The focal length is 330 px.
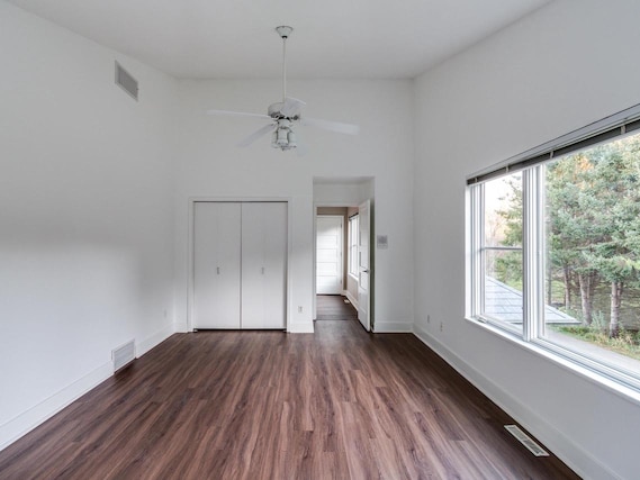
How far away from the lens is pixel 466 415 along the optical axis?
270cm

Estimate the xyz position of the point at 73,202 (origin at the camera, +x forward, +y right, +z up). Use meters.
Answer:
(2.83, -2.17, 0.33)

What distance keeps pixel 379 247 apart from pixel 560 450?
311 cm

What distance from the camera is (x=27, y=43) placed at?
7.99ft

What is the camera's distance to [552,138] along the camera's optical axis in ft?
7.82

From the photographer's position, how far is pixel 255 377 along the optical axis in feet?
11.0

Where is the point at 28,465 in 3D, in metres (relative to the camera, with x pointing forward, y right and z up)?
(1.98, -1.81, -1.40)

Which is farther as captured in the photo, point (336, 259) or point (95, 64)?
point (336, 259)

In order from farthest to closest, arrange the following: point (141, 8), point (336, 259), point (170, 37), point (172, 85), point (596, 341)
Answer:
point (336, 259) > point (172, 85) > point (170, 37) > point (141, 8) > point (596, 341)

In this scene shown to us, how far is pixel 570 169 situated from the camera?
234 centimetres

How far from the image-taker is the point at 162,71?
435 cm

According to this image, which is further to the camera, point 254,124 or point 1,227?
point 254,124

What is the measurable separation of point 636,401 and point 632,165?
1.25m

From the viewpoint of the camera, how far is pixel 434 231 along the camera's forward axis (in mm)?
4303

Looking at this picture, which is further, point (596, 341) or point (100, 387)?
point (100, 387)

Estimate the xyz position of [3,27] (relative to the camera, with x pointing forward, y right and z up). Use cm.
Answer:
(225, -224, 150)

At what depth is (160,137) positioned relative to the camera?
4.37m

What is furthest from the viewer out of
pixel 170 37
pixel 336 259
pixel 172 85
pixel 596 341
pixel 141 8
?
pixel 336 259

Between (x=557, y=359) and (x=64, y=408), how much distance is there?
12.4ft

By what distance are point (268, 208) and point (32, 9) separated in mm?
3155

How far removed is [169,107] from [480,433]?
16.7 feet

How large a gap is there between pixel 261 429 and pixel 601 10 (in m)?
3.49

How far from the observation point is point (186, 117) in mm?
4822
